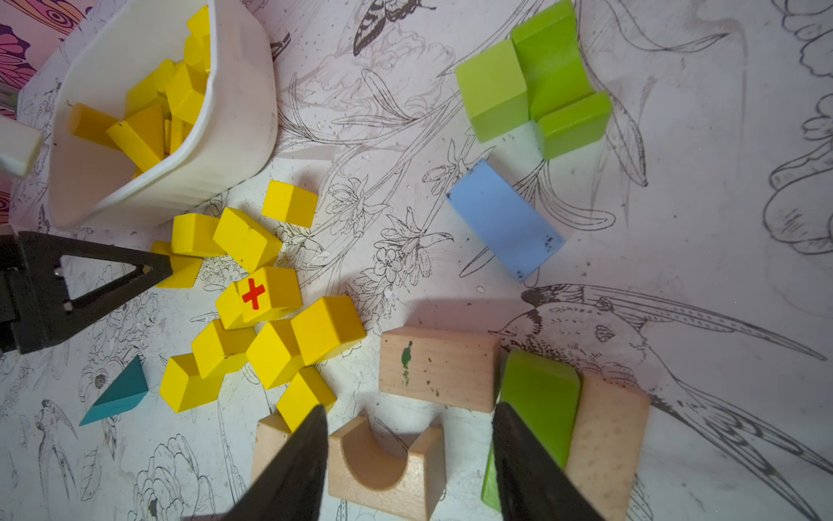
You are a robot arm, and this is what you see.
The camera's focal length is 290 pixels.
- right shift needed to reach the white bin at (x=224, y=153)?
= No.
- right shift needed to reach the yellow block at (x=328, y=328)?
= No.
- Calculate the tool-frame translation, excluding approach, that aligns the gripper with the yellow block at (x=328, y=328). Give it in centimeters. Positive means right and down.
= -4.9, 2.6
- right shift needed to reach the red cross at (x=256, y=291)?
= No.
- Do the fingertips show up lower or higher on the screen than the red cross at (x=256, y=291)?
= Lower.
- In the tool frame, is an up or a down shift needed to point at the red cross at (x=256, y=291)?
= down
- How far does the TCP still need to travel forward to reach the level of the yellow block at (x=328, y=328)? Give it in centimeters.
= 7.4
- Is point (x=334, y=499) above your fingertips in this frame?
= No.
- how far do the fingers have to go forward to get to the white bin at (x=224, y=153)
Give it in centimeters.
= 15.8
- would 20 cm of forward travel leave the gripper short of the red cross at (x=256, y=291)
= No.
